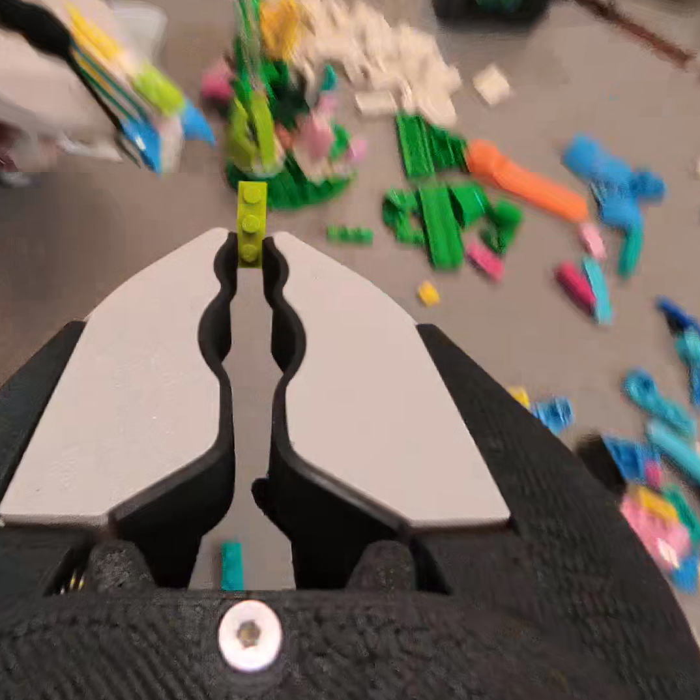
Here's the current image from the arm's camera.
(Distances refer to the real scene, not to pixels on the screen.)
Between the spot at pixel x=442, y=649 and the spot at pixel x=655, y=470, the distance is 25.2 cm.
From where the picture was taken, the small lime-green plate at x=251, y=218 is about 13.4 cm away.
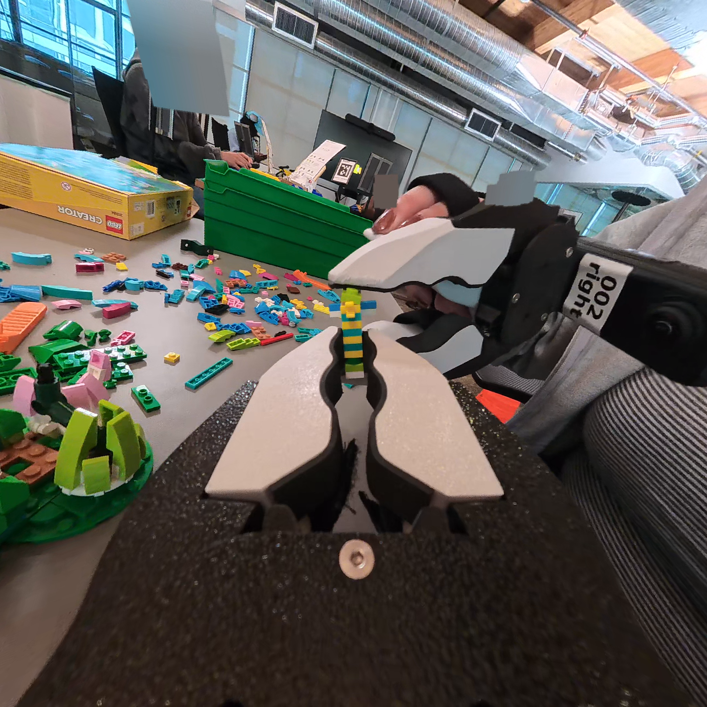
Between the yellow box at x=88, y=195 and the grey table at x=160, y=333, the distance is 28.2 cm.
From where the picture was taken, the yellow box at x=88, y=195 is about 38.6 cm away.
